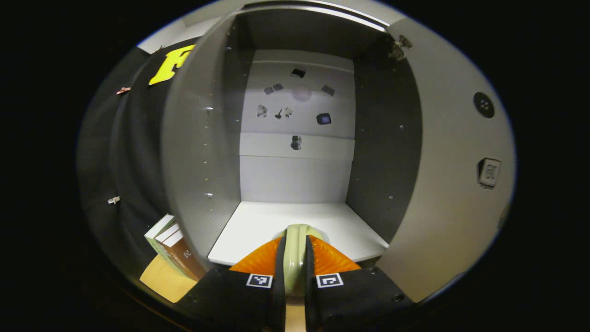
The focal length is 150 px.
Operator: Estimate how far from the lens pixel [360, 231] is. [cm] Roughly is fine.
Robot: 29 centimeters
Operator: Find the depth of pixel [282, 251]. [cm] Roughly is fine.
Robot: 10 centimeters
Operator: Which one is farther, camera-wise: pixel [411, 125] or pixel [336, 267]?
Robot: pixel [411, 125]
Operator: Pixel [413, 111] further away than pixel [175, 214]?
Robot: yep
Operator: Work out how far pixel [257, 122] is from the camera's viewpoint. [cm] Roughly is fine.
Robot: 41 centimeters
